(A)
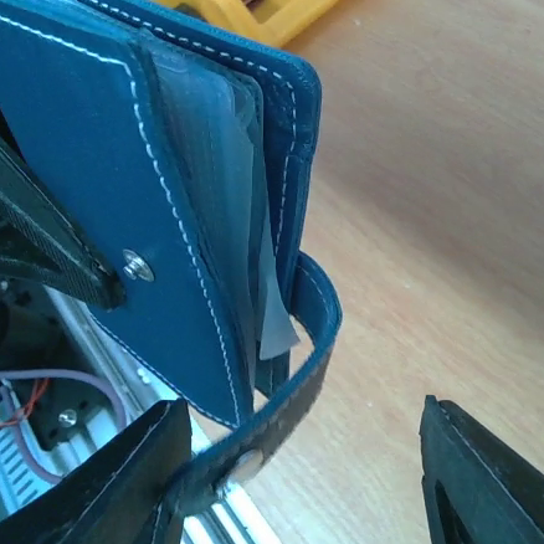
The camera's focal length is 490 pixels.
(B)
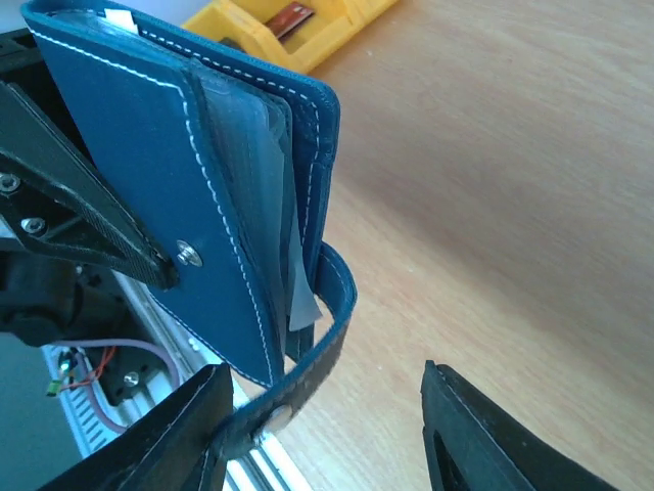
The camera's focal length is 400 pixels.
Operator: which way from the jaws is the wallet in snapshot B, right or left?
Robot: Left
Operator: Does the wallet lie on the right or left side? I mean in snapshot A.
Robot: Left
